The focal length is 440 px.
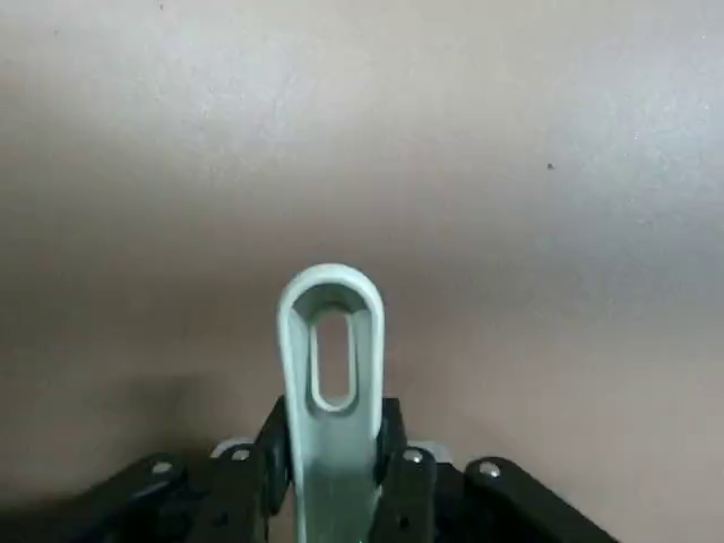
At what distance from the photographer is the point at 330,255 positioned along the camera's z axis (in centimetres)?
23.3

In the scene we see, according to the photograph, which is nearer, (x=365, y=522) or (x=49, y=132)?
(x=365, y=522)

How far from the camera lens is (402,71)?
0.241 metres

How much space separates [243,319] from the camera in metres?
0.230

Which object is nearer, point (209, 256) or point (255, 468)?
point (255, 468)

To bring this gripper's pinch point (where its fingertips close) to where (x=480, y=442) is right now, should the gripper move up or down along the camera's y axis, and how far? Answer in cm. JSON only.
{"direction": "down", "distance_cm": 3.6}

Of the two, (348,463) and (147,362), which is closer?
(348,463)

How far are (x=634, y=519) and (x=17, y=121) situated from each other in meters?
0.390

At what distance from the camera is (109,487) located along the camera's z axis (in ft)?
0.315

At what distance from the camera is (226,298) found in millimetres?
230

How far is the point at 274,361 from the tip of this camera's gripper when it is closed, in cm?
8.2

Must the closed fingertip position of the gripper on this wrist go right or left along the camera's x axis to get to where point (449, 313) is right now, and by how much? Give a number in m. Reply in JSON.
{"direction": "right", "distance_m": 0.054}

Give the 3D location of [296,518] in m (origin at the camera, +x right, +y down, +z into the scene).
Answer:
(-0.021, 0.076, 0.137)

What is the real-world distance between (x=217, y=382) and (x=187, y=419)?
0.024 meters

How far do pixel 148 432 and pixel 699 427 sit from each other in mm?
291

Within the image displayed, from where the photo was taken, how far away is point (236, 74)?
238mm

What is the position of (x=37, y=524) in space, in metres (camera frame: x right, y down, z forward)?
(-0.165, 0.125, 0.221)

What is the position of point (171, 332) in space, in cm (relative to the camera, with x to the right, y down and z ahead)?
(-10.1, 2.8, 22.8)

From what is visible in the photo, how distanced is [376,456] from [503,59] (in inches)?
8.69

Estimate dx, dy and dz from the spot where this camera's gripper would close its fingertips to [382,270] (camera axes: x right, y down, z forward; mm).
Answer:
(18, -54, 77)

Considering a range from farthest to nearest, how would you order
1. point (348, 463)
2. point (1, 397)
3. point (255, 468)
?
point (1, 397)
point (348, 463)
point (255, 468)

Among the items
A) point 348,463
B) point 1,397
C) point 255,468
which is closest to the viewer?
point 255,468

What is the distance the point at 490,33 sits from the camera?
24.3cm

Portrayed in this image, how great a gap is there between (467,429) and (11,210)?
26.7 cm

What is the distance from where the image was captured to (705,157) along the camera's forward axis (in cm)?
24.2

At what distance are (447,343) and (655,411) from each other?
4.64 inches

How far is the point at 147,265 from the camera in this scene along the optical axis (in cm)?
23.0
